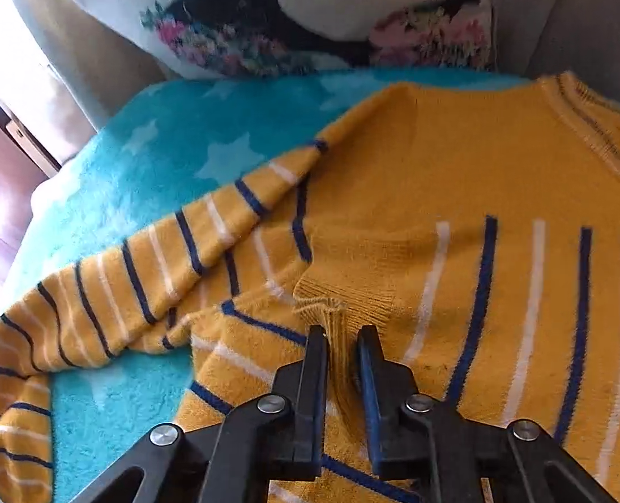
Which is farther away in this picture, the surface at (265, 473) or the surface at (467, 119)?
The surface at (467, 119)

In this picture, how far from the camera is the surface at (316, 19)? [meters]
0.173 meters

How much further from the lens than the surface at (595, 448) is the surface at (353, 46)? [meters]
0.123 meters

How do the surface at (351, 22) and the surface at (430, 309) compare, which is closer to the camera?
The surface at (430, 309)

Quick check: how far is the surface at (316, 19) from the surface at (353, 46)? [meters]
0.034 meters

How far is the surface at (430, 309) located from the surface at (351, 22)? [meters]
0.168 meters

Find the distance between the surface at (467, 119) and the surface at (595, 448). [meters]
0.167 meters

